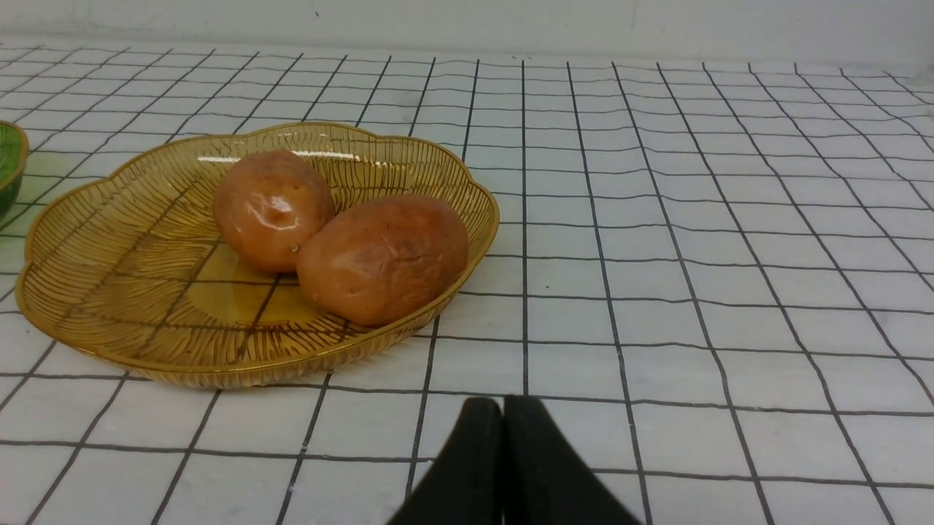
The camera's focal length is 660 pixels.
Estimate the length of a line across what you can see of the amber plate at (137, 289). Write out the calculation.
True size ~ 24.5 cm
Opposite edges: (16, 290), (498, 223)
Size in the image = sqrt((498 - 16)**2 + (290 - 223)**2) = 487 px
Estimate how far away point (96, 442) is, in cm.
29.0
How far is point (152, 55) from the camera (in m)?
0.721
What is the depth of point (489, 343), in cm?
34.7
